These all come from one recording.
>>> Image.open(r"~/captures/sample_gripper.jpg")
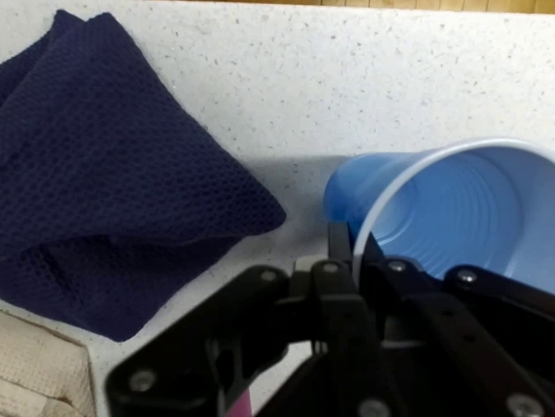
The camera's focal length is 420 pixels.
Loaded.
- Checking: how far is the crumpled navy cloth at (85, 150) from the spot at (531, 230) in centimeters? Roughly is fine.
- I'd say 22 cm.
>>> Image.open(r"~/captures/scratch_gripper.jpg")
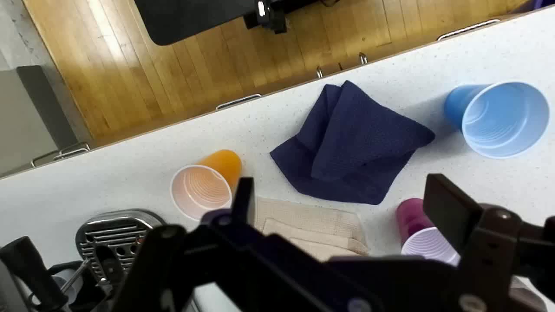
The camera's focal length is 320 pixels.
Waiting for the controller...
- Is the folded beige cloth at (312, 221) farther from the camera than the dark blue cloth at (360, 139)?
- Yes
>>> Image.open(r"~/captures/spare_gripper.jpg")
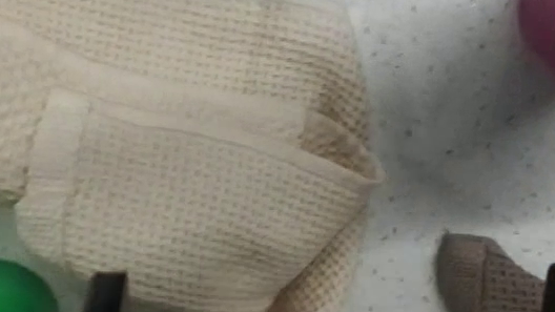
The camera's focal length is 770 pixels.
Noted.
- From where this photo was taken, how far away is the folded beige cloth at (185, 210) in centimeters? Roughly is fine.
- I'd estimate 29 cm.
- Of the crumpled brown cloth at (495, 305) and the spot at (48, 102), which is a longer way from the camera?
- That's the crumpled brown cloth at (495, 305).
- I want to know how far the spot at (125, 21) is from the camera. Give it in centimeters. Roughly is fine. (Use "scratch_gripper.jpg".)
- Maybe 136 cm.
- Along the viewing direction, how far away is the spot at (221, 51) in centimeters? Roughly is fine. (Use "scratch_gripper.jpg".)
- 133 cm from the camera.
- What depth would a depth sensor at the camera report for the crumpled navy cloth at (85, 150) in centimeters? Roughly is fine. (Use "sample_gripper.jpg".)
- Looks like 22 cm.
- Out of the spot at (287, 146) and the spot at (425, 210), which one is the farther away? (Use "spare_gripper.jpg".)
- It's the spot at (425, 210).
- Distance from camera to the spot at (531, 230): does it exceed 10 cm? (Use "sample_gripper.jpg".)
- Yes
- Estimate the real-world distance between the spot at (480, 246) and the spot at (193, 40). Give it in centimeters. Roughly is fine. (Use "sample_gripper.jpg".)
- 20 cm
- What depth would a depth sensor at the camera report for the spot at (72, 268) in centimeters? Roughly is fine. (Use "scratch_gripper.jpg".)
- 67 cm or so.
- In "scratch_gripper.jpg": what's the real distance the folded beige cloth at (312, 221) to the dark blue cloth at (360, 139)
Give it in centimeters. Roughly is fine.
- It comes to 19 cm.
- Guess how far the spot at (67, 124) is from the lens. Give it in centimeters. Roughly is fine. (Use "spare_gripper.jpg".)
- The camera is 29 cm from the spot at (67, 124).
